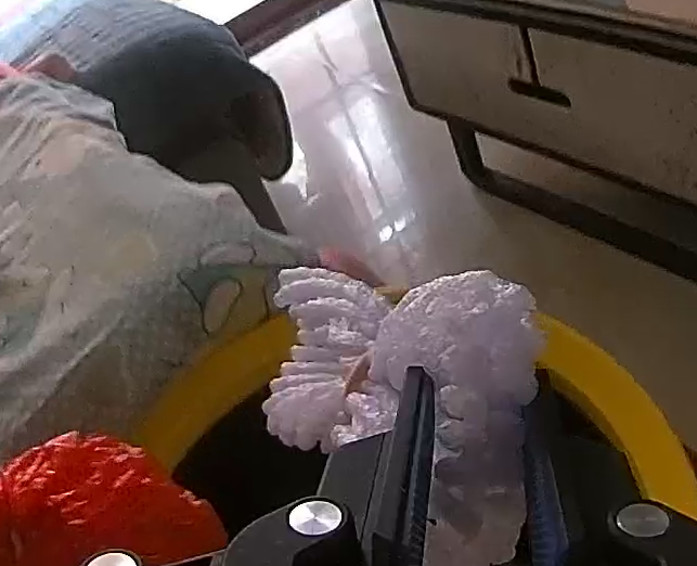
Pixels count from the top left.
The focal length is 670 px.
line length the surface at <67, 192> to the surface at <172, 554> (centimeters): 30.1
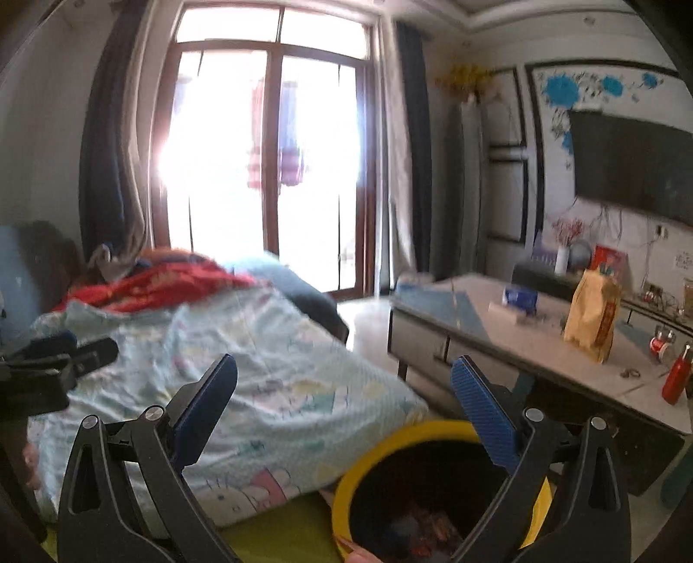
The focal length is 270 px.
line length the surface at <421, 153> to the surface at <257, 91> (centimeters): 142.6
